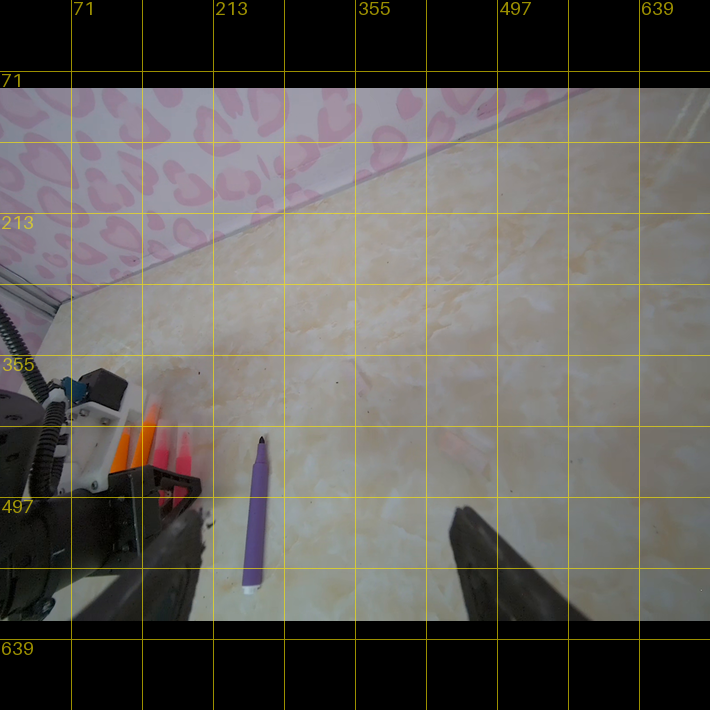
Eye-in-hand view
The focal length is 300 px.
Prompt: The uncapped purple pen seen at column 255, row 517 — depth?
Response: It's 26.6cm away.

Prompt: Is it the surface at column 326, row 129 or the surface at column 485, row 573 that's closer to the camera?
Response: the surface at column 485, row 573

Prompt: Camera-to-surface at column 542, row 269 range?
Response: 31.5cm from the camera.

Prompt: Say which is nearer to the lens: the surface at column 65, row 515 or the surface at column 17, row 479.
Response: It's the surface at column 17, row 479.

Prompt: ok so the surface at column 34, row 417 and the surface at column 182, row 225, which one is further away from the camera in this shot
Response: The surface at column 182, row 225 is further.

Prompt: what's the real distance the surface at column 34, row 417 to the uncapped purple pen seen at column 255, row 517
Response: Somewhere around 18.1cm.

